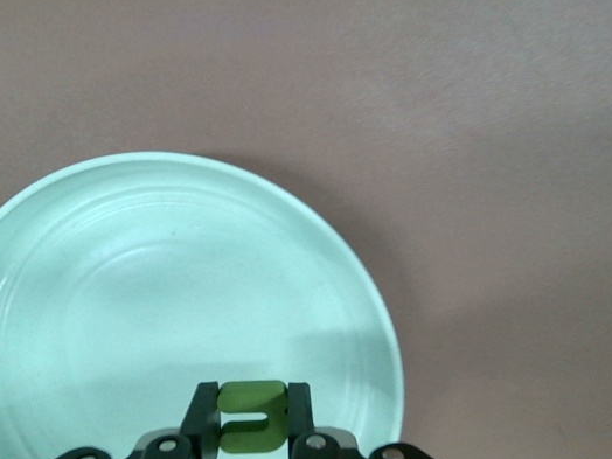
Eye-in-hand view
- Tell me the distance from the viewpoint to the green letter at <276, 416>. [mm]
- 147 millimeters.
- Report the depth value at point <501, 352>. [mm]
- 206 millimeters.
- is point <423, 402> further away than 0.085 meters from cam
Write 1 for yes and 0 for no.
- 1
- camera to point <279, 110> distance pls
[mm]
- 195 millimeters.
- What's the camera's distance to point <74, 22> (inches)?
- 7.6 inches.
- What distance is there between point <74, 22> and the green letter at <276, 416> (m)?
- 0.182 meters.
